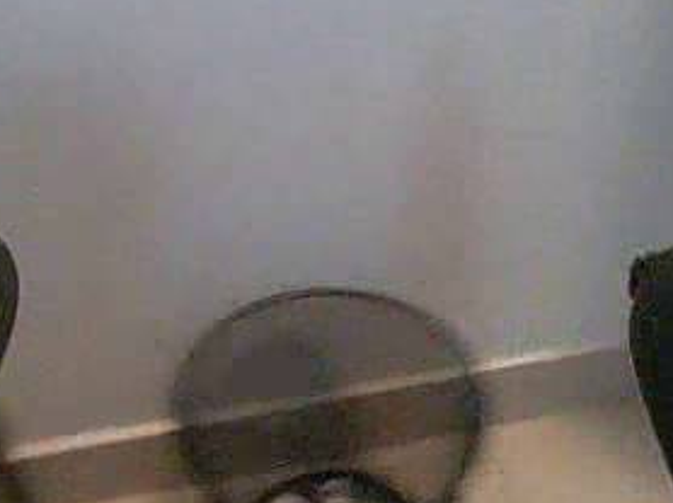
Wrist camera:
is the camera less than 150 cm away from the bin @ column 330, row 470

yes

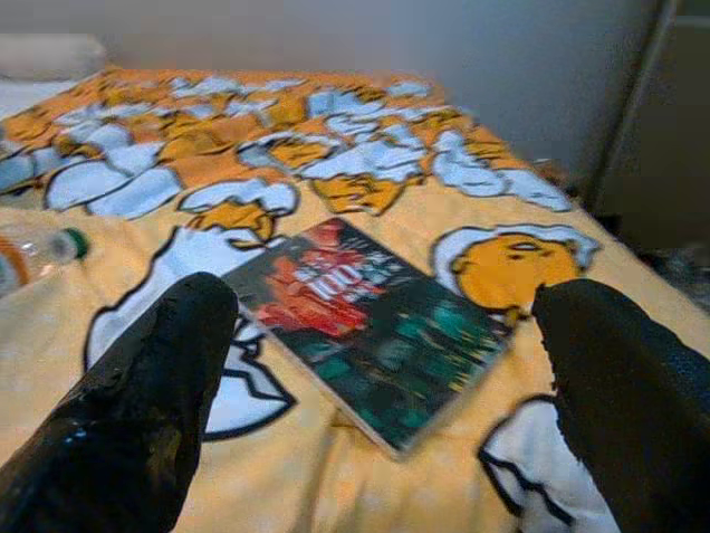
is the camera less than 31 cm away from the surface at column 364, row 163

no

